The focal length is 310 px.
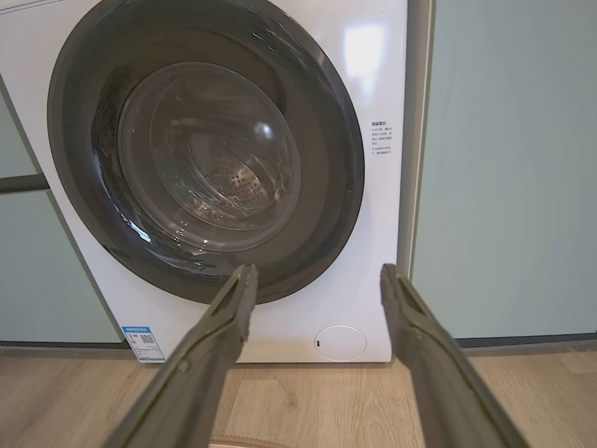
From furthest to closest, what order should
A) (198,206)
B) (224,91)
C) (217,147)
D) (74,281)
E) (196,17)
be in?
(74,281) > (198,206) > (217,147) > (224,91) > (196,17)

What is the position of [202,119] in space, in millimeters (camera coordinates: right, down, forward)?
(-154, -168, 497)

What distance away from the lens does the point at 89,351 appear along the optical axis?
0.86 meters

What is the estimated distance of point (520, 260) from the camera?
55.9 cm

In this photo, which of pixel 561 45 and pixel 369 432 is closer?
pixel 561 45

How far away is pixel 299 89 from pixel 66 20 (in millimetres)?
347

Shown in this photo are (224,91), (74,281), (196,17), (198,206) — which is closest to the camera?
(196,17)

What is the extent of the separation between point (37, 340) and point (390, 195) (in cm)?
93.3

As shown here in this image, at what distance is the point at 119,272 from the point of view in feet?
2.06

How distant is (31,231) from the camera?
61.8 cm

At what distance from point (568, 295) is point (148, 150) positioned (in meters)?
0.85

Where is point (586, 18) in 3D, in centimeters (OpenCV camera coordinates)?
(40.9, -29.3, 39.1)

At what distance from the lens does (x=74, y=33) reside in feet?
1.37

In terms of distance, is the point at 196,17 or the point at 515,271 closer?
the point at 196,17

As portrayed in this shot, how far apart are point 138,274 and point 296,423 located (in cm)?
42.4

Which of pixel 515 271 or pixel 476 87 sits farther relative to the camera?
pixel 515 271

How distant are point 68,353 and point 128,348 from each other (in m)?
0.25

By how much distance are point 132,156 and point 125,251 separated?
0.566ft

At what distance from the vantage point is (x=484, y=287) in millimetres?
590

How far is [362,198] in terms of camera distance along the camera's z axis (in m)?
0.47

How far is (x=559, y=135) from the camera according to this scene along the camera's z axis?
1.512 ft

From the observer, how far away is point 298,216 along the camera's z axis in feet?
1.70

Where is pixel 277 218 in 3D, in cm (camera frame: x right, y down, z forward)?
(-3.7, -1.1, 54.1)
